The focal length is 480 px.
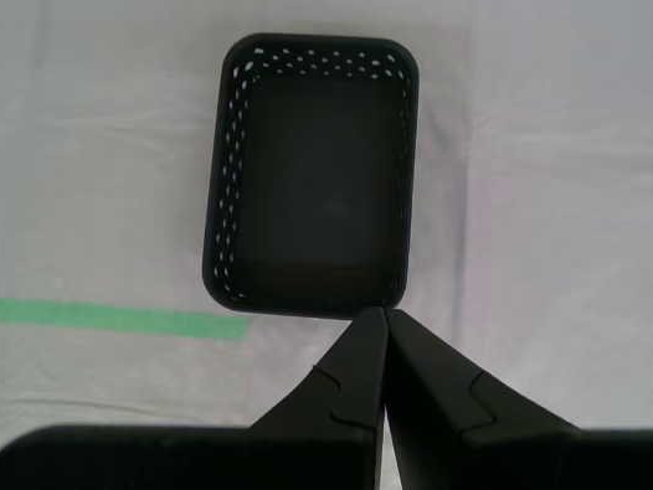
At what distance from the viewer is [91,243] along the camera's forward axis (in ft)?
1.285

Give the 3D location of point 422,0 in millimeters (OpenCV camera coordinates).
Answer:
(78, -197, 384)

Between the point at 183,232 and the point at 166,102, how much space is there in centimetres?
10.8

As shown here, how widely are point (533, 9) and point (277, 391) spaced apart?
362 millimetres

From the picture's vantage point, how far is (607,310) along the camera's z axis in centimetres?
35.7

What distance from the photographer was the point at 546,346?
359 mm

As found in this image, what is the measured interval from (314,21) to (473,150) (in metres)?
0.165

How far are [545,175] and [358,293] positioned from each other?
0.561 feet

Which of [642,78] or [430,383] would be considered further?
[642,78]

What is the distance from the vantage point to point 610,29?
370 mm

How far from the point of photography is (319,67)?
1.203ft

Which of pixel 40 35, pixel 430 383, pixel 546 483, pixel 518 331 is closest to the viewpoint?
pixel 546 483

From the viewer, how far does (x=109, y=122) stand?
39.7 cm

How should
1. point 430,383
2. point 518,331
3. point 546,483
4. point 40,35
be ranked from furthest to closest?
point 40,35 → point 518,331 → point 430,383 → point 546,483

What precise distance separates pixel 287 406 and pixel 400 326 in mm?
36

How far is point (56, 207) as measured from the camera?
0.396m

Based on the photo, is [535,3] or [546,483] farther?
[535,3]

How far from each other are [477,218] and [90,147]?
1.036 ft

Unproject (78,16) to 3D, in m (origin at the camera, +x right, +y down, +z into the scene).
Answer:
(-0.206, -0.190, 0.404)

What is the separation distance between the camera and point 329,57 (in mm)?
351

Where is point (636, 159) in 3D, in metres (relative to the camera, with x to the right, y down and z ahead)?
(0.239, -0.066, 0.363)

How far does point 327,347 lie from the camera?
0.372 meters
